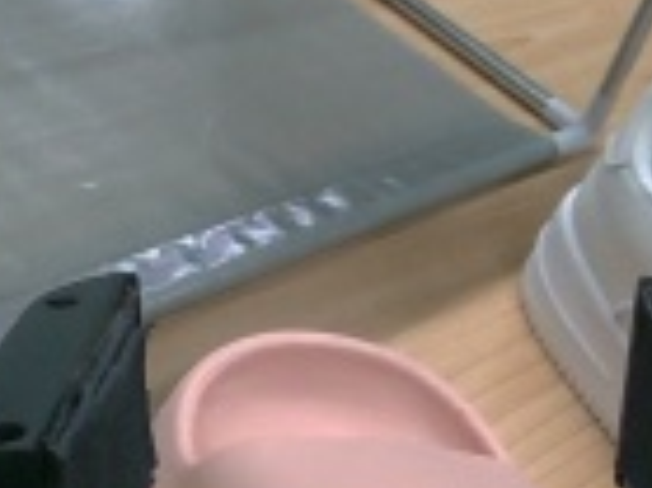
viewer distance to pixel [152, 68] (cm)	43
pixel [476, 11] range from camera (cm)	56
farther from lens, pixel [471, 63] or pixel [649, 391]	pixel [471, 63]
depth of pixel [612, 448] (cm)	33
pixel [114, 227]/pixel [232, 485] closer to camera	pixel [232, 485]
